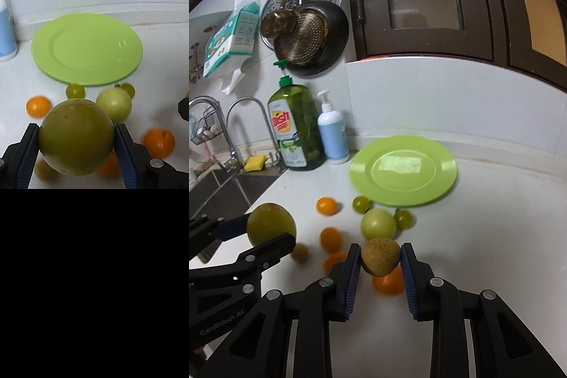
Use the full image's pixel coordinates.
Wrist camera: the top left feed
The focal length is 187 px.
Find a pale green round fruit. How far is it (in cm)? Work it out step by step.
Location: (114, 105)
Edge pixels: (104, 89), (127, 117)
Span in the image = sqrt((127 - 104)^2 + (117 - 89)^2) = 36 px
True span ≈ 4.7 cm
Distance = focal length * true span / span in the image = 187 * 4.7 / 36 = 24.4 cm
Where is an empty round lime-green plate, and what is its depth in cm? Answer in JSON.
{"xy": [118, 68], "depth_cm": 32.5}
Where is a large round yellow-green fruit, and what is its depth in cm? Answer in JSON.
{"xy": [76, 137], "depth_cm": 9.4}
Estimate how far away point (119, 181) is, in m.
0.187
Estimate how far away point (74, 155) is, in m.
0.093
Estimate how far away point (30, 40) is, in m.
0.444
